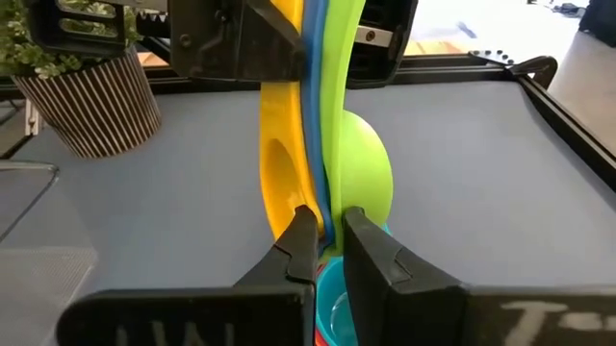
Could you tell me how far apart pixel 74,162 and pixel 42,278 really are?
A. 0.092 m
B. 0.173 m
B.
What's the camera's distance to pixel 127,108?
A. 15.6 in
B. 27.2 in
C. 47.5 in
A.
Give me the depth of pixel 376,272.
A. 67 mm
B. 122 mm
A.
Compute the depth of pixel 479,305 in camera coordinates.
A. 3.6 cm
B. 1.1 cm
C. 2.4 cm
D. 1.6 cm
A.
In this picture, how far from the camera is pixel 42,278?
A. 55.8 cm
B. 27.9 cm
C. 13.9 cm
B.
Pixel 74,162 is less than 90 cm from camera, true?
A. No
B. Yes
B.
